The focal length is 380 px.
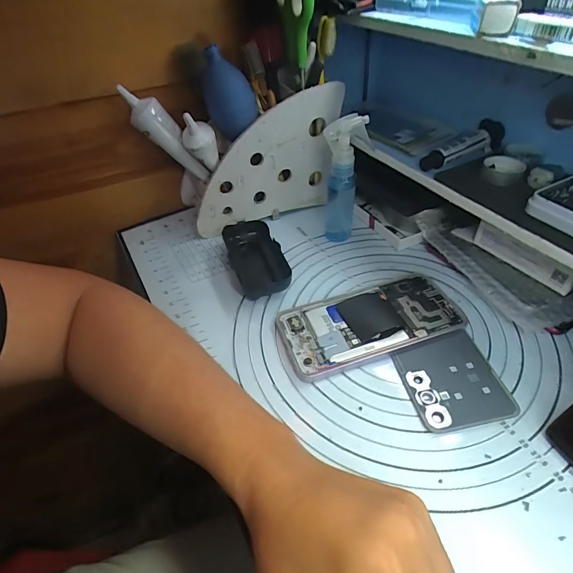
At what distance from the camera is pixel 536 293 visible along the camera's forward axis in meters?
0.345

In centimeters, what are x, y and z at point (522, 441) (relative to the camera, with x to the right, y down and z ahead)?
(16.7, 10.9, 27.2)

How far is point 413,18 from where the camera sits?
0.334m

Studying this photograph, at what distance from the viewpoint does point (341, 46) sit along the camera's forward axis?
37.5 cm

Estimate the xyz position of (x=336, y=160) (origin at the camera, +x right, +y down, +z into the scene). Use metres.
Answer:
(0.049, -0.125, 0.381)

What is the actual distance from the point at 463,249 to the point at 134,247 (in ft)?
1.178

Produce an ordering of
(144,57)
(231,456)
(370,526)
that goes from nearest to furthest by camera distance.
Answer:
(370,526) → (231,456) → (144,57)

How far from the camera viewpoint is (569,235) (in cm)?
27.9

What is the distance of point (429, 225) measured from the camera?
0.421m

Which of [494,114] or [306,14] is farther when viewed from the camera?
[494,114]

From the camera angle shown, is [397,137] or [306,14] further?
[397,137]

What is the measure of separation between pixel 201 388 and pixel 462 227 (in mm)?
317

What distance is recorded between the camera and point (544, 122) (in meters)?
0.351

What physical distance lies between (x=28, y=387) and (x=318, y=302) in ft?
1.540

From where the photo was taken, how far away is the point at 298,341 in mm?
337

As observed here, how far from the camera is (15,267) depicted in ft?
0.945

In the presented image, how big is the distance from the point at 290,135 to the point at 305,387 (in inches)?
10.24

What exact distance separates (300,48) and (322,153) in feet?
0.368

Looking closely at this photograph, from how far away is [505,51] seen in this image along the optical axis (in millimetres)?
262

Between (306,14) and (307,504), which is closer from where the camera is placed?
(307,504)

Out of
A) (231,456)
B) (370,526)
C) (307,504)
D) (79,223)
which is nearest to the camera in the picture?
(370,526)

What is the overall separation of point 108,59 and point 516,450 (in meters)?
0.513

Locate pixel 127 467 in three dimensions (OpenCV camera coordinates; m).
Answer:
(-0.299, 0.340, 0.726)
